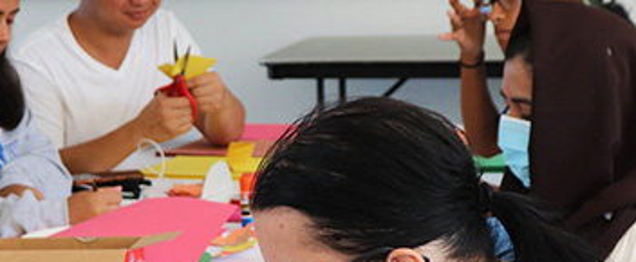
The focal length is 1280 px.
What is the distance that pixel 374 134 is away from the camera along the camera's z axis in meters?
1.06

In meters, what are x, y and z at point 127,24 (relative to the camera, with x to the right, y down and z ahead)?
(-0.52, -0.29, 3.47)

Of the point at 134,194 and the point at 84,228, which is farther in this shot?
the point at 134,194

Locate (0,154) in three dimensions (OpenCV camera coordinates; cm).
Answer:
(-73, 5, 289)

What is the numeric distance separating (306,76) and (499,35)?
54.9 inches

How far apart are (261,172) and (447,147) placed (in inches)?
6.3

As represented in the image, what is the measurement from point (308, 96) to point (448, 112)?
58 cm

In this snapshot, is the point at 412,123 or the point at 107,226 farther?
the point at 107,226

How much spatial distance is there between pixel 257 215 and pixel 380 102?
14 cm

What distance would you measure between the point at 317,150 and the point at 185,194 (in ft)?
5.91

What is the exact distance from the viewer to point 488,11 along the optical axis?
10.6ft

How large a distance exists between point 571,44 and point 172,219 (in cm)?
83

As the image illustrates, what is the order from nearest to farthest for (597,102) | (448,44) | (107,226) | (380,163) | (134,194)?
(380,163) → (597,102) → (107,226) → (134,194) → (448,44)

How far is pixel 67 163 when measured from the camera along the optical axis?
10.6 feet

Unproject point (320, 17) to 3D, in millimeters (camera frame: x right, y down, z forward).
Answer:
(8, -459, 5251)

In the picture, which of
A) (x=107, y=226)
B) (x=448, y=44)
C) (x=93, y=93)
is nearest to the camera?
(x=107, y=226)

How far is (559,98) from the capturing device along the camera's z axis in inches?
77.6

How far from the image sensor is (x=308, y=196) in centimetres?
106

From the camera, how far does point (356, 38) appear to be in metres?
5.15

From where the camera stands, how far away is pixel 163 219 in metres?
2.40

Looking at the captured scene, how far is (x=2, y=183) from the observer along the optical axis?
281 centimetres

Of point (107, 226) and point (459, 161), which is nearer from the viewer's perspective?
point (459, 161)

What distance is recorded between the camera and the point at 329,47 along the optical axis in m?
4.92
